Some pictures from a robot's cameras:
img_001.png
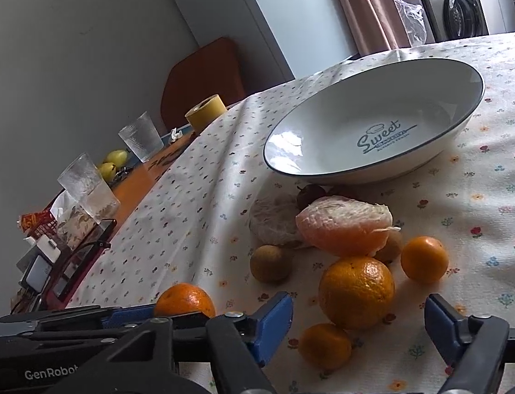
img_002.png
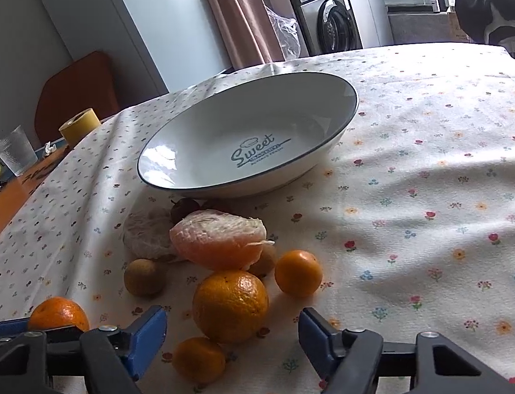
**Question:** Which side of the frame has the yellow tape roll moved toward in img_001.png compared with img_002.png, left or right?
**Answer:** Right

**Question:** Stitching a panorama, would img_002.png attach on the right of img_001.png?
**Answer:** Yes

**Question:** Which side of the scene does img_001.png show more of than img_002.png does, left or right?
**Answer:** Left

